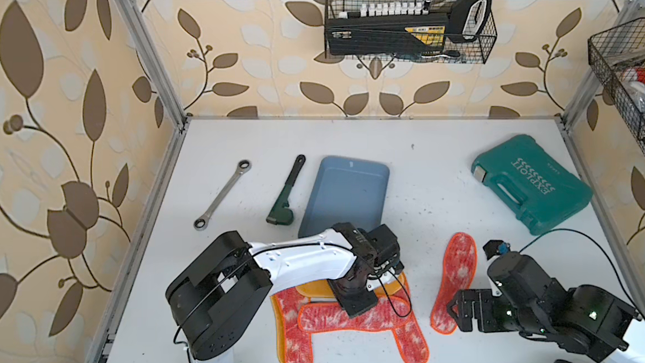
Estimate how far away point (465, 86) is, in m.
1.18
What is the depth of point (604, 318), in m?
0.51
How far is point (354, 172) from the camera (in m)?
1.09
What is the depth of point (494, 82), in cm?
115.9
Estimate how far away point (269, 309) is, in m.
0.87
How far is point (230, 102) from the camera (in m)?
1.22
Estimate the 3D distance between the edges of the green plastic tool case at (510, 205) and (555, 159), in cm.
17.6
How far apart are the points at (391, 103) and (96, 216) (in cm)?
80.9
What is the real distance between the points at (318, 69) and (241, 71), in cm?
21.5
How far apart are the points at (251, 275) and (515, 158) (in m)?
0.82
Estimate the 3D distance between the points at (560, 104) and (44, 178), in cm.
129.7
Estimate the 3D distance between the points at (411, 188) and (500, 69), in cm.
41.2
